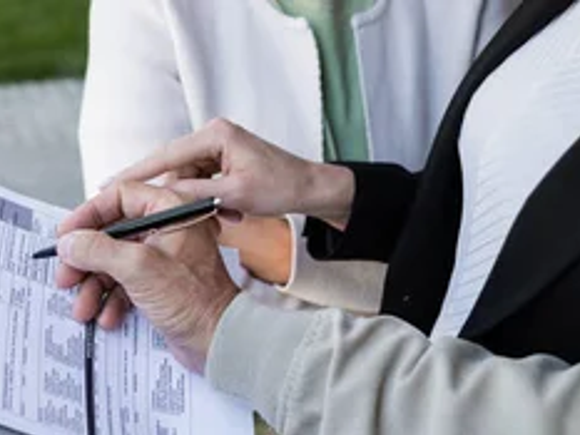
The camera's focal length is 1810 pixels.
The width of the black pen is 0.01 meters.
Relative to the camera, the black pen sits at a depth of 1.27 meters.
